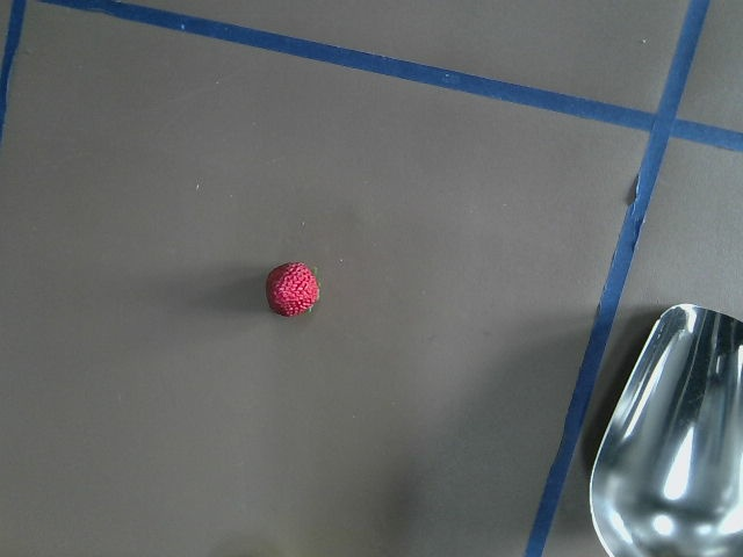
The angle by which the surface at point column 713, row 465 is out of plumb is 82 deg.
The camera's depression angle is 81 deg.
